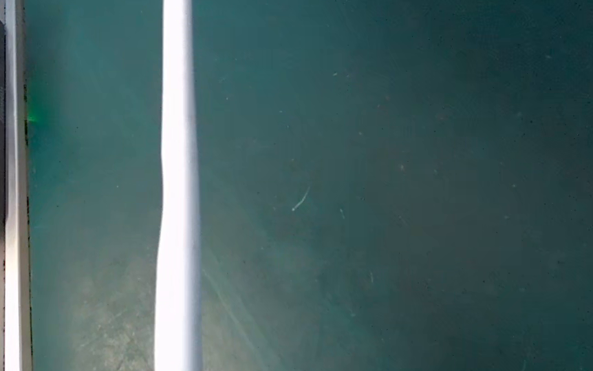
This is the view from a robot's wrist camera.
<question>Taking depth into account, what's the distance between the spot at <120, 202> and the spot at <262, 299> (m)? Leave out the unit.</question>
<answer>0.101</answer>
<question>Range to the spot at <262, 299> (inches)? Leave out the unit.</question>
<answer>9.0</answer>
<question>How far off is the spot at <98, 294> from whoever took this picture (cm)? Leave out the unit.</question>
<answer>23.7</answer>
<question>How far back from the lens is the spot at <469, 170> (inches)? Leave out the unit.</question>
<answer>9.6</answer>
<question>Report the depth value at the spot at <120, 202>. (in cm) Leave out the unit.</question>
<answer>26.0</answer>
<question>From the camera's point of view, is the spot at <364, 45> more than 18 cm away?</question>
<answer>Yep.</answer>
